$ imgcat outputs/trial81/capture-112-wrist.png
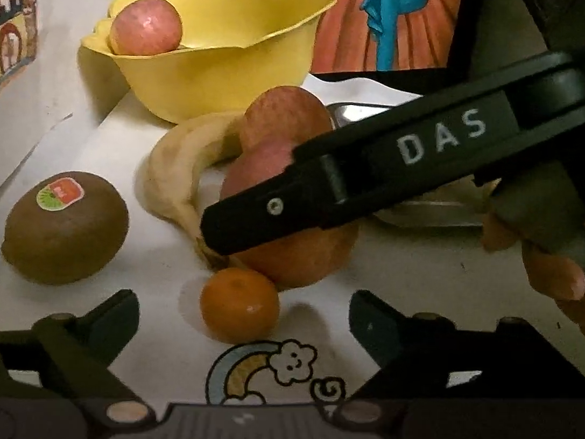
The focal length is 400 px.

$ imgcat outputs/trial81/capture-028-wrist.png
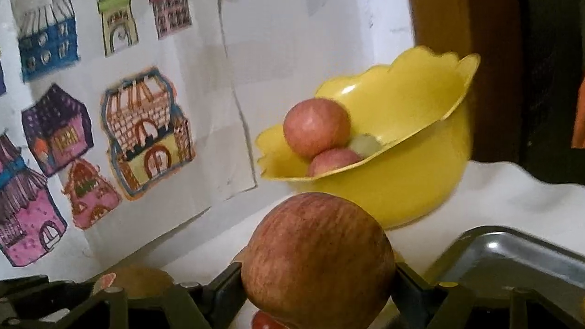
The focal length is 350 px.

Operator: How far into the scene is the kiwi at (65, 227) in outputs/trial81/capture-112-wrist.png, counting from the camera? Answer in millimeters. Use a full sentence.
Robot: From where the picture was taken, the kiwi at (65, 227) in outputs/trial81/capture-112-wrist.png is about 159 mm away.
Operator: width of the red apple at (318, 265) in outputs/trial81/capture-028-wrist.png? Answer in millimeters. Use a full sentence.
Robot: The red apple at (318, 265) in outputs/trial81/capture-028-wrist.png is roughly 53 mm across.
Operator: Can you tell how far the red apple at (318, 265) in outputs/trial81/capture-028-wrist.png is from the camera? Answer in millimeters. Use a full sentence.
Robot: Judging by eye, the red apple at (318, 265) in outputs/trial81/capture-028-wrist.png is 106 mm from the camera.
